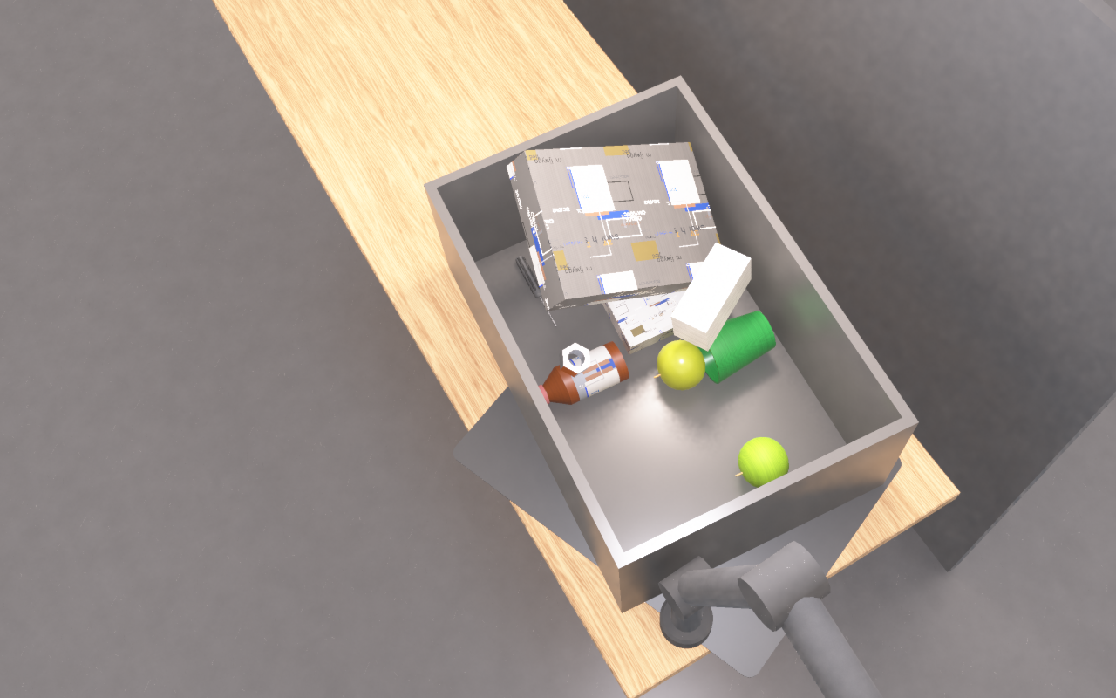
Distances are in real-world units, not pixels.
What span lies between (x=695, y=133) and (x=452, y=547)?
3.703ft

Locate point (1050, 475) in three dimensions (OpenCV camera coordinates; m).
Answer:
(1.033, 0.266, 2.308)

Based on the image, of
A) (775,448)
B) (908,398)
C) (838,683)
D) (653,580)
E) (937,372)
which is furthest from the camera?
(908,398)

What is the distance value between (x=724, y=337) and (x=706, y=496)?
0.729ft

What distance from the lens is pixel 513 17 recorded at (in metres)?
1.93

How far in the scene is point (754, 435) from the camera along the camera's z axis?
1548mm

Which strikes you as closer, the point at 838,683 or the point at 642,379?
the point at 838,683

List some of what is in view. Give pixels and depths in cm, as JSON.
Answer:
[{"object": "cup", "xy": [738, 345], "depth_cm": 153.1}, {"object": "screwdriver", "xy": [531, 280], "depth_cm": 167.0}]

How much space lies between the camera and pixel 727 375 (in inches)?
60.85

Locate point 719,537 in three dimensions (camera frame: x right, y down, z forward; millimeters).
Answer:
(198, 231, 1348)

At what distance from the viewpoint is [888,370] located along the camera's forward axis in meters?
2.02

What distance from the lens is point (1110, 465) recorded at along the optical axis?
90.92 inches

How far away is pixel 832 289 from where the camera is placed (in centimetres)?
205.7

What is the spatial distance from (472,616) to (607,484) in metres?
0.85

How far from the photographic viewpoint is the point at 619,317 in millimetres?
1591

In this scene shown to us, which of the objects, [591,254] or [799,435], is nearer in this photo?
[591,254]

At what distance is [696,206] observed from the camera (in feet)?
5.14

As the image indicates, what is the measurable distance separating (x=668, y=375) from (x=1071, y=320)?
0.54 metres
